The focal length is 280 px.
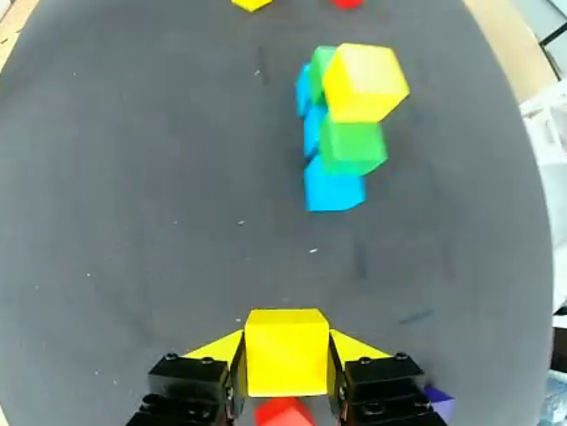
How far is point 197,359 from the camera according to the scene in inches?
3.14

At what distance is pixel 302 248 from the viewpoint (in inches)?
7.42

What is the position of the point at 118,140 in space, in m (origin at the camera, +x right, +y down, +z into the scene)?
(-0.127, -0.057, 0.183)

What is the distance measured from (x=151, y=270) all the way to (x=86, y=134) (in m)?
0.126

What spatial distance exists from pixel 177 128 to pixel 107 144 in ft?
0.194

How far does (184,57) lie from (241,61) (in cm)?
5.0

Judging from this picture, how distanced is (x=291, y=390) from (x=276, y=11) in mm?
299

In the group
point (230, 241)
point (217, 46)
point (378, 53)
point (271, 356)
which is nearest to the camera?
point (271, 356)

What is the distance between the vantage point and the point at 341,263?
0.624ft

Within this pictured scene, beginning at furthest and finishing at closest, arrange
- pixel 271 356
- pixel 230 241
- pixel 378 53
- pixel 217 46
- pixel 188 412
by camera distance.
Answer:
pixel 217 46
pixel 230 241
pixel 378 53
pixel 271 356
pixel 188 412

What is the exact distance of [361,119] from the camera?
14.0cm

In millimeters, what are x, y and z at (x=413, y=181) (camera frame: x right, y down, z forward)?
(104, -27, 209)

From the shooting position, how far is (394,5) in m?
0.251

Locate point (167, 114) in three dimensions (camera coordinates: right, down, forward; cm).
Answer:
(-8.9, -7.6, 19.1)

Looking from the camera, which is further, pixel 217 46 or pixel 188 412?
pixel 217 46

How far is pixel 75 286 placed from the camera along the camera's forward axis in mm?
161

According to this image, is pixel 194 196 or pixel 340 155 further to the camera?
pixel 194 196

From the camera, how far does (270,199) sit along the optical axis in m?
0.191

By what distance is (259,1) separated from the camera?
21.3 cm

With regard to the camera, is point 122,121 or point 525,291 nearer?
point 122,121

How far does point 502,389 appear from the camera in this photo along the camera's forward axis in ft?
0.627

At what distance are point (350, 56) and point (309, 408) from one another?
0.226 metres

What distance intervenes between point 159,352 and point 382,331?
0.536 feet
